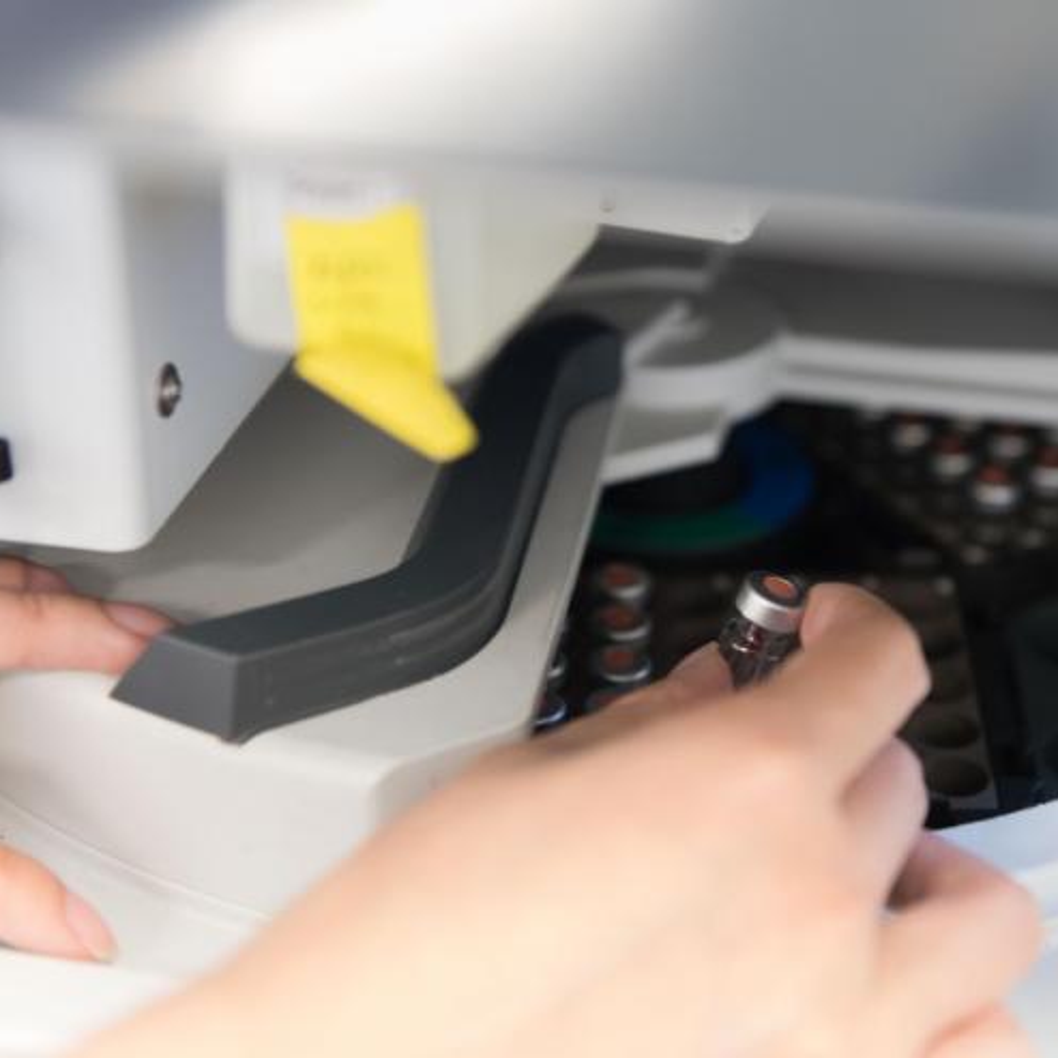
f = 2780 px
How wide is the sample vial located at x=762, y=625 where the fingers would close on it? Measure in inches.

About 0.5 inches.

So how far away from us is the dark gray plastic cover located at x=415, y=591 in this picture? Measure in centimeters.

About 56.6 centimeters.

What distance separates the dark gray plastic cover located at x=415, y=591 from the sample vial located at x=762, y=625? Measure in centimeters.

About 8.0 centimeters.

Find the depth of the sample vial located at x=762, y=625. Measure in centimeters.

About 52.6 centimeters.

